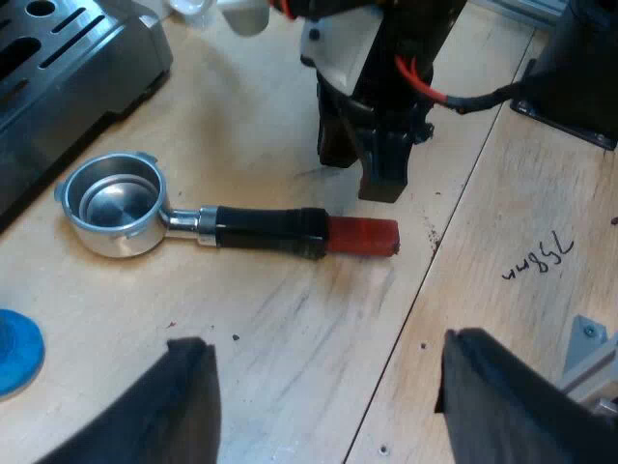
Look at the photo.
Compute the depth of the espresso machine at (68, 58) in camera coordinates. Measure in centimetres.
38.2
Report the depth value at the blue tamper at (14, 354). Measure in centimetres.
30.6
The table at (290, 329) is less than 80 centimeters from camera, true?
yes
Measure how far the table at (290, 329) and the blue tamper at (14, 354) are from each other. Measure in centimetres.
15.0
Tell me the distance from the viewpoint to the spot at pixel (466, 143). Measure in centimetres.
47.5
